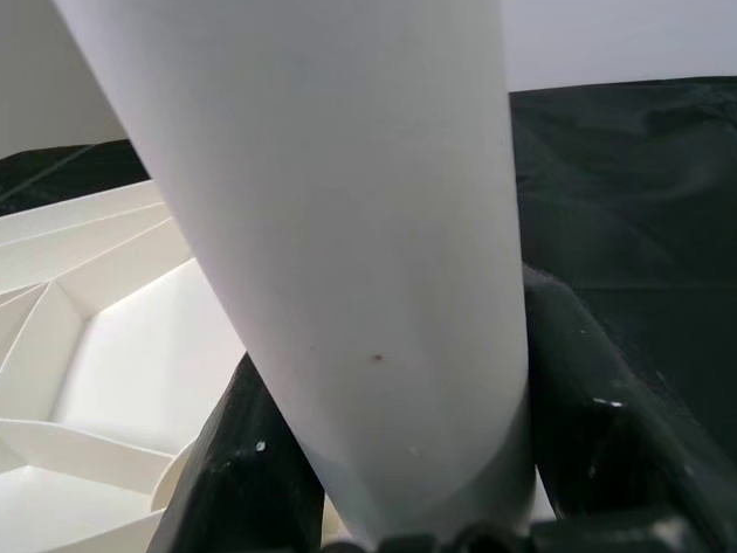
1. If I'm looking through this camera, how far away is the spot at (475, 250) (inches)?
2.1in
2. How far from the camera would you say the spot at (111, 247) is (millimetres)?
295mm
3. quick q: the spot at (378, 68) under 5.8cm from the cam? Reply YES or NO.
YES
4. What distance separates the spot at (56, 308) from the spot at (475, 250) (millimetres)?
271mm
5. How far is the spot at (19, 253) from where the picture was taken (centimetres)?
29.0cm
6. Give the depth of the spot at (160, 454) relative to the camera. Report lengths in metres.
0.171m
